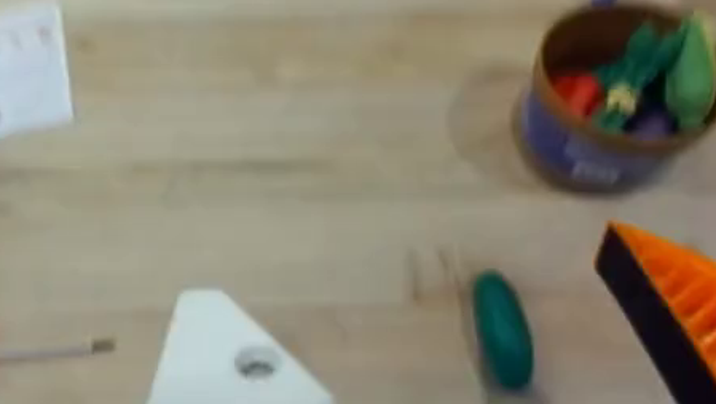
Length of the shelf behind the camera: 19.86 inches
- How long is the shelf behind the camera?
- The shelf behind the camera is 19.86 inches long.
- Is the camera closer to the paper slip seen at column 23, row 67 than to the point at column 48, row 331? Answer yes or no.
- no
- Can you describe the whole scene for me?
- A light wooden surface is seen from above, with a round container of colourful objects near the top right and a dark green oblong object lying below it. A piece of white paper sits at the upper left and a thin pale stick lies at the lower left. White and orange-and-black parts, probably of the gripper, reach in from the lower edge and the right.
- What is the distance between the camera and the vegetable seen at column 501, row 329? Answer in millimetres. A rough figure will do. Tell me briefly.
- Maybe 407 millimetres.
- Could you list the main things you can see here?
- Round container with colourful items, green oblong object, white paper, thin stick, gripper parts
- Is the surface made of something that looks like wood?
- Yes, it has a light wood grain look.
